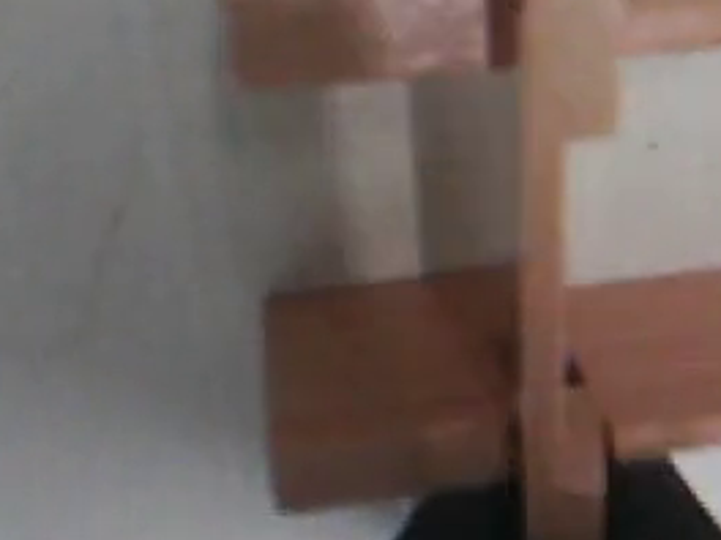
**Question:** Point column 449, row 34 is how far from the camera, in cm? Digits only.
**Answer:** 9

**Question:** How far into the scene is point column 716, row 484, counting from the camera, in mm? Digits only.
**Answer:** 137

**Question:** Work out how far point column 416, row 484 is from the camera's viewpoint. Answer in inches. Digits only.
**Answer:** 4

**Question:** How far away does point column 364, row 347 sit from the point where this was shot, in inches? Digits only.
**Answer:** 4

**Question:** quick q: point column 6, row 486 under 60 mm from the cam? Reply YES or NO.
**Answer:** NO.

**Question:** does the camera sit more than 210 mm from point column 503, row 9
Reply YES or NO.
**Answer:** NO.

